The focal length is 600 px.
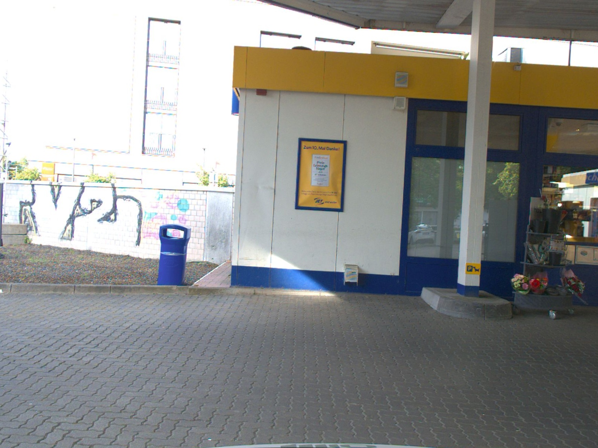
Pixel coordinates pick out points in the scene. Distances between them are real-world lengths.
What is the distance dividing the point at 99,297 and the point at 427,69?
19.3 ft

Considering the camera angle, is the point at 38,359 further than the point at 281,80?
No

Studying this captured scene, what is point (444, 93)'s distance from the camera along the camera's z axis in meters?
9.10

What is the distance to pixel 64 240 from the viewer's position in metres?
17.3

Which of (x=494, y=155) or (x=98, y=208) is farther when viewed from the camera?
(x=98, y=208)

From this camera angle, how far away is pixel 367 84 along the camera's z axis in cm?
912

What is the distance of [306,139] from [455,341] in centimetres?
392

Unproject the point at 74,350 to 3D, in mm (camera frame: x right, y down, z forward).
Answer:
(-2243, 1206, 6013)

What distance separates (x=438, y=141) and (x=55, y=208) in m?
12.5

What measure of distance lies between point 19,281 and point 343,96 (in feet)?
19.3

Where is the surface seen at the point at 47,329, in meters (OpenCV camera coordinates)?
(-2.85, 1.14, 6.84)

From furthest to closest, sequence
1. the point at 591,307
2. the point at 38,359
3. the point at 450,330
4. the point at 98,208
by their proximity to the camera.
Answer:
the point at 98,208 > the point at 591,307 > the point at 450,330 > the point at 38,359

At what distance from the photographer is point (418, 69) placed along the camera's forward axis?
360 inches

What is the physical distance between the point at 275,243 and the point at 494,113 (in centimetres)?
387

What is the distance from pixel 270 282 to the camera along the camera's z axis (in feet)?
30.4

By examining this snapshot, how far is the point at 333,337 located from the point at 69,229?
12.7 meters

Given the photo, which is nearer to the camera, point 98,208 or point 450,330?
point 450,330

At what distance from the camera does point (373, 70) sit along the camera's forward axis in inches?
359

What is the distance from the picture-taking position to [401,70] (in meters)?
9.16

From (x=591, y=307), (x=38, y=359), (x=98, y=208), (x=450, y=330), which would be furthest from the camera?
(x=98, y=208)

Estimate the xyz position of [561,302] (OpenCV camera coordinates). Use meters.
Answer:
(3.53, 1.01, 8.14)

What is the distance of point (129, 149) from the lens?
38.8 metres

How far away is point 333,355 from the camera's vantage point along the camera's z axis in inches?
238
